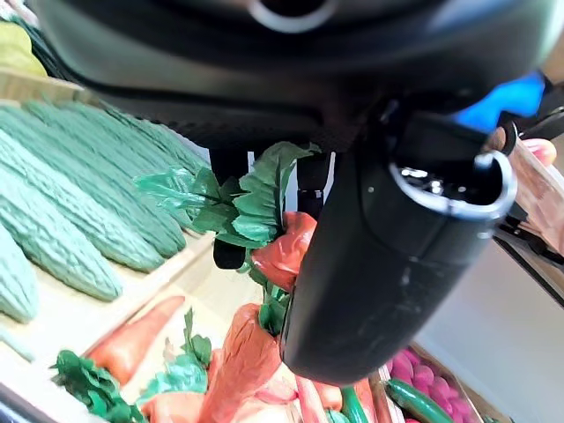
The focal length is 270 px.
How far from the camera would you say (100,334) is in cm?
21.8

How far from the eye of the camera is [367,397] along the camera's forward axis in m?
0.42

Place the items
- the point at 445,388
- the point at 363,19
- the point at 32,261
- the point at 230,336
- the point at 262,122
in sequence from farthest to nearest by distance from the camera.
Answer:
the point at 445,388
the point at 32,261
the point at 230,336
the point at 262,122
the point at 363,19

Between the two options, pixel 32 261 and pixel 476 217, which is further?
pixel 32 261

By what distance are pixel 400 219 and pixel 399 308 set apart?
0.98 inches

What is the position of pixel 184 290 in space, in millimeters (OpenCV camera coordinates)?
(-144, 88, 345)

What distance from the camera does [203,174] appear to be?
0.389 feet

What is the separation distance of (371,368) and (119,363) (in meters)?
0.21

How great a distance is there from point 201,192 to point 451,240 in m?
0.10

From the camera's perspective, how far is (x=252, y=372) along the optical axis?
0.14 m

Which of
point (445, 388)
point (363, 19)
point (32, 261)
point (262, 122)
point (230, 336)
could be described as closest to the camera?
point (363, 19)

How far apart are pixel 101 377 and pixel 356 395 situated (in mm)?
354

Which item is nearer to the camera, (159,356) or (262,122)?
(262,122)

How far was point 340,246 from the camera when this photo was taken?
0.210 ft

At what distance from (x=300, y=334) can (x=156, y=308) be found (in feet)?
0.83

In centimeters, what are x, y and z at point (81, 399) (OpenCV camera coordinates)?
(-13.5, 11.1, 16.6)

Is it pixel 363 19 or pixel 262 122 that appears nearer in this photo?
pixel 363 19

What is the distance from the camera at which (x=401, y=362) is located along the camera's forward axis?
59.5cm

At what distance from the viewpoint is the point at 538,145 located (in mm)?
425

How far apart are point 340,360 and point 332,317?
0.73 inches

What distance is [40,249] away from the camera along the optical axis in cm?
23.8

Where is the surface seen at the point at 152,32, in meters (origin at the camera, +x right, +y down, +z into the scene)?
(-0.023, -0.030, 0.042)

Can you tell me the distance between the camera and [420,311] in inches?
2.54
